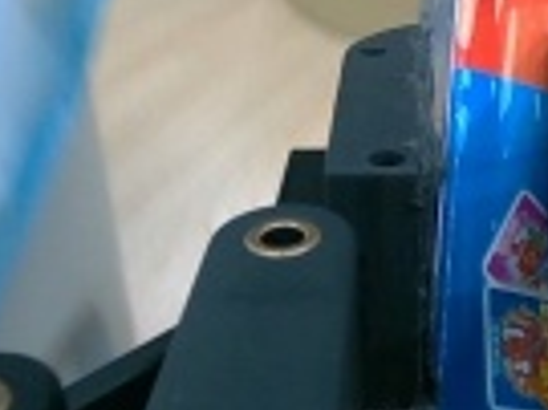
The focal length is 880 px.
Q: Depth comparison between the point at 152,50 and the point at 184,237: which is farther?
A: the point at 152,50
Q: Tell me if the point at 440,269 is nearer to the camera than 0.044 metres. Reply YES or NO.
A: NO
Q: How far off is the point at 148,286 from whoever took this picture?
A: 0.295 metres
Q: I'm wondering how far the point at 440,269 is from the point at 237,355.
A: 0.036 metres
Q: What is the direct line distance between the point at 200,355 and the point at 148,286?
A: 0.232 metres
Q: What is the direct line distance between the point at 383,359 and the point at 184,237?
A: 0.223 metres
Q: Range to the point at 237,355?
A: 0.066 metres
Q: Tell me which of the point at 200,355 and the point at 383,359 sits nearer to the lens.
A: the point at 200,355
